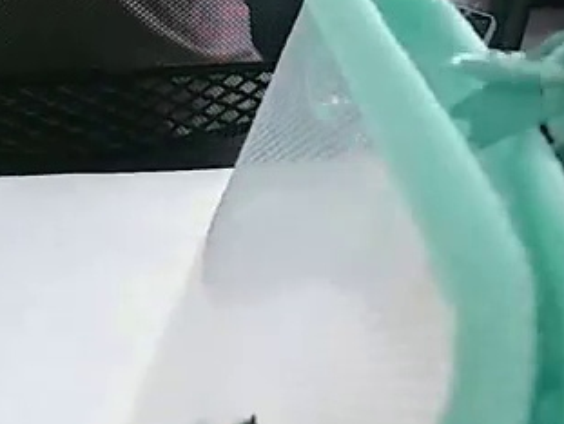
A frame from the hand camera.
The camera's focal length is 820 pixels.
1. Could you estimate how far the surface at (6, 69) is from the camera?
Around 717 millimeters
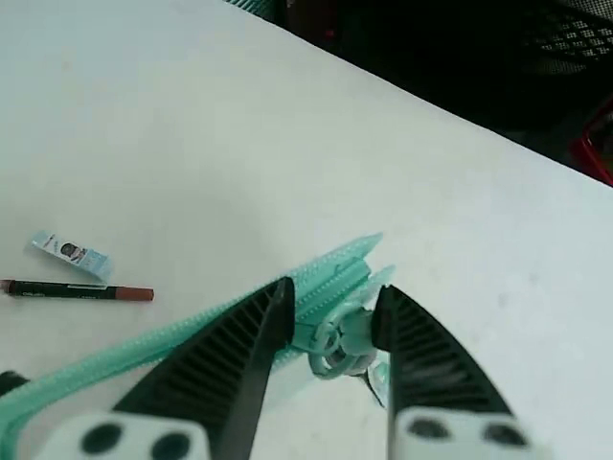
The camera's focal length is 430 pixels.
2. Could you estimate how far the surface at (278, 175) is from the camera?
Around 341 millimeters
